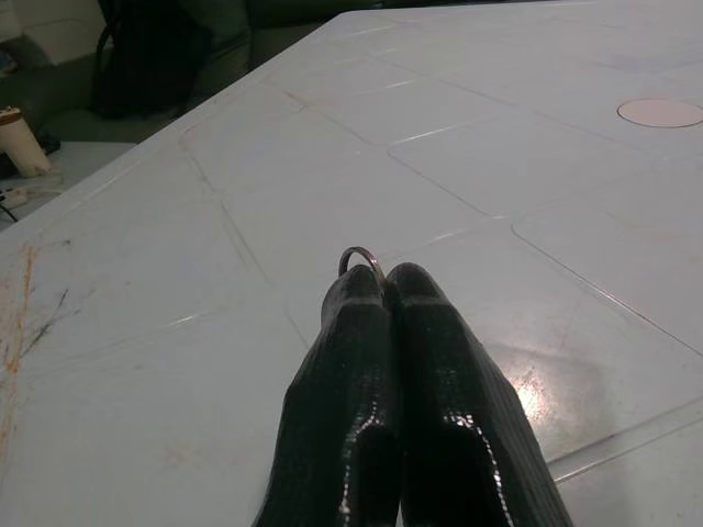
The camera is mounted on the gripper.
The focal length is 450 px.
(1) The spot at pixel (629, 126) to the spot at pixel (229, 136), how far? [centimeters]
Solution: 27.5 cm
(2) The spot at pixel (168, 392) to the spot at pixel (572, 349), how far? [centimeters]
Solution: 14.0 cm
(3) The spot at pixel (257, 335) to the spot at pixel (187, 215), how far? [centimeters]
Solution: 11.5 cm
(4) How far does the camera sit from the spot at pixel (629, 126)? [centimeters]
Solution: 27.2 cm
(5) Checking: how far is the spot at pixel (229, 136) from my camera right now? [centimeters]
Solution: 34.5 cm
